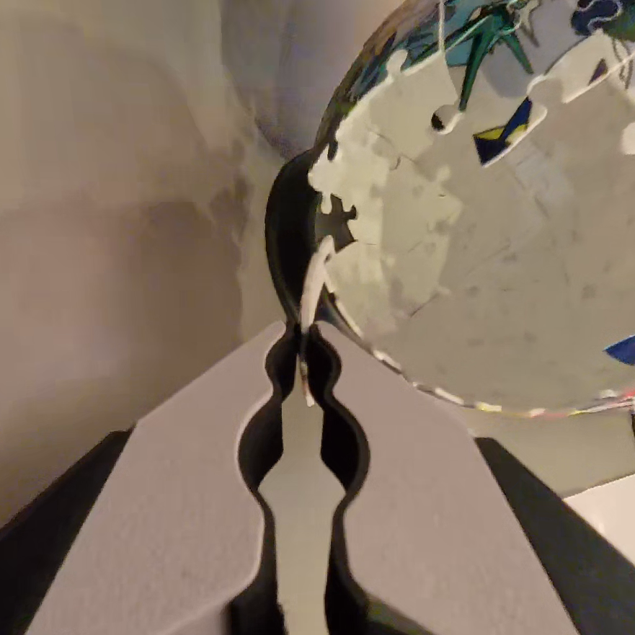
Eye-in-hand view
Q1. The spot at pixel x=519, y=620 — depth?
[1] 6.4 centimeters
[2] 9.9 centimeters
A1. 1

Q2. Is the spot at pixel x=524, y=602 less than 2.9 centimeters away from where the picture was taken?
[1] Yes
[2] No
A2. 2

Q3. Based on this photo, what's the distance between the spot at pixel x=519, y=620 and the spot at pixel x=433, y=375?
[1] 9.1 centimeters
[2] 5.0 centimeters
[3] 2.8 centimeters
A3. 1

